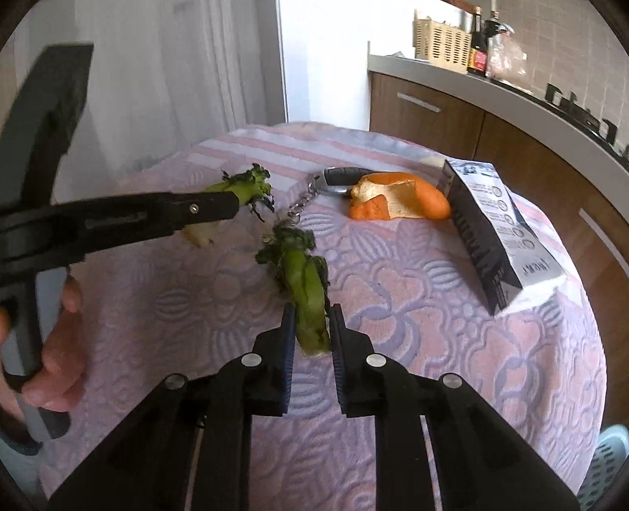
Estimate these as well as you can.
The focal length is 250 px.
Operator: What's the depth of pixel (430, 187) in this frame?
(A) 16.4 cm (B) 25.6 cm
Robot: (A) 16.4 cm
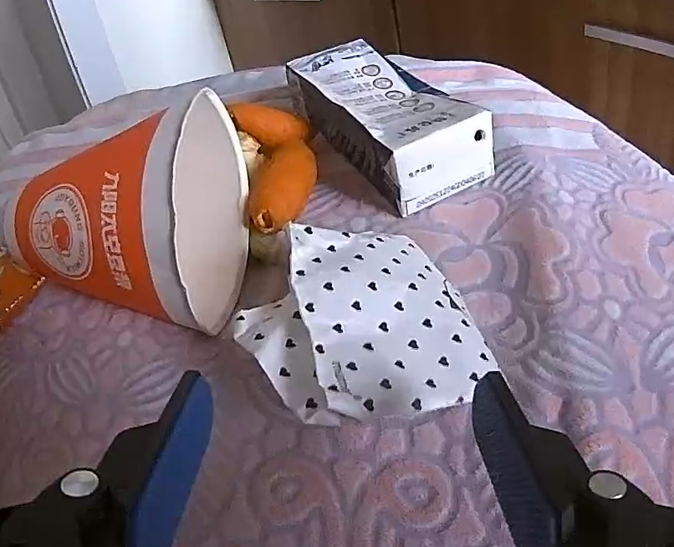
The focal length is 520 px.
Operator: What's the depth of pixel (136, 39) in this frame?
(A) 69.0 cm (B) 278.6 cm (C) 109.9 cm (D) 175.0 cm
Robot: (A) 69.0 cm
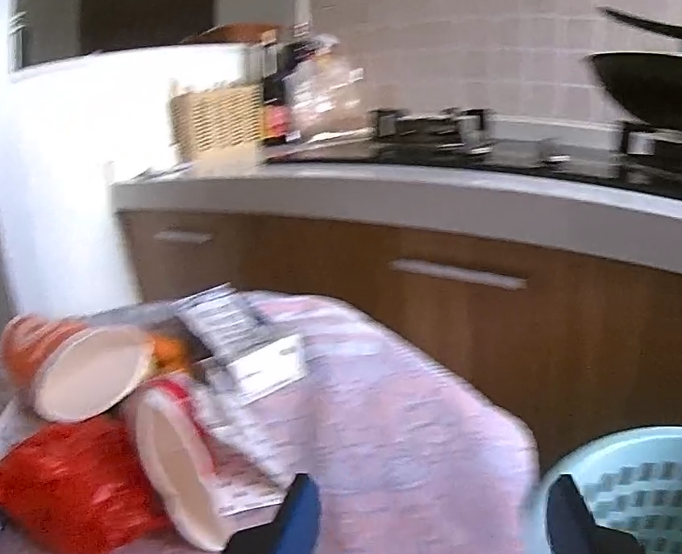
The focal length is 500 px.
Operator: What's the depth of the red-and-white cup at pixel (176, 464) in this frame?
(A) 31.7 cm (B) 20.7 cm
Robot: (B) 20.7 cm
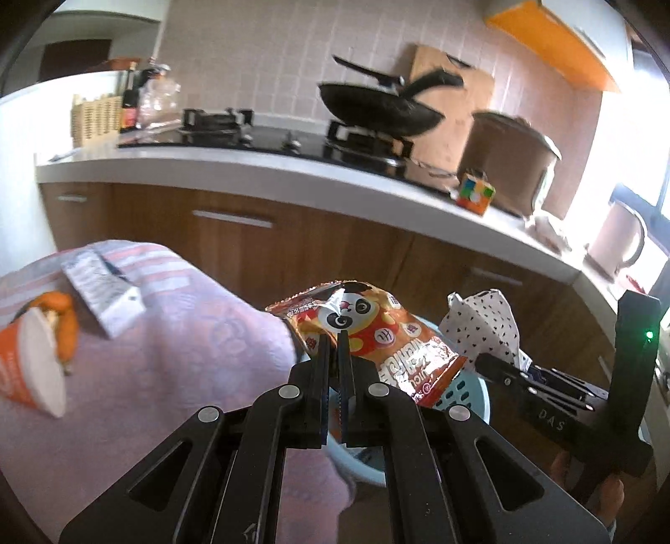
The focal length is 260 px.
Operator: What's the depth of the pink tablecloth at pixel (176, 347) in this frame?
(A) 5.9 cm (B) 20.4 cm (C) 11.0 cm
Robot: (B) 20.4 cm
